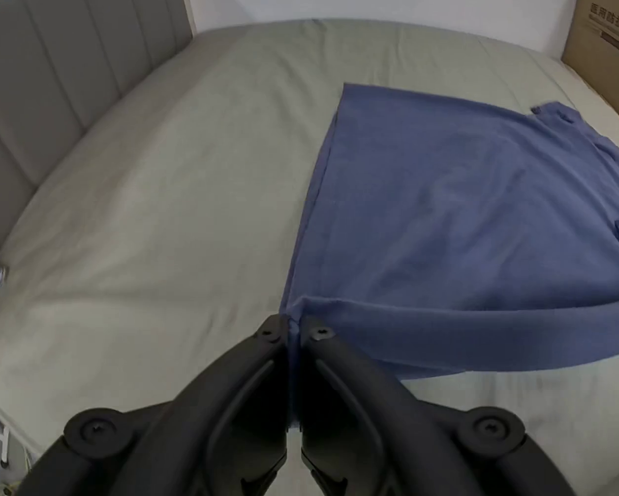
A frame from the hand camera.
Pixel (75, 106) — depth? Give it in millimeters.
368 millimeters
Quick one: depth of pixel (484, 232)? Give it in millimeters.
220 millimeters
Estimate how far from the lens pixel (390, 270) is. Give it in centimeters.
22.1 centimeters
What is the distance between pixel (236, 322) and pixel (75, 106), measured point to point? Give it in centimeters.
53.4 centimeters
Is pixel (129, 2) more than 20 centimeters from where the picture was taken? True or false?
true
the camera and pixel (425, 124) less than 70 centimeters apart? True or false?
true
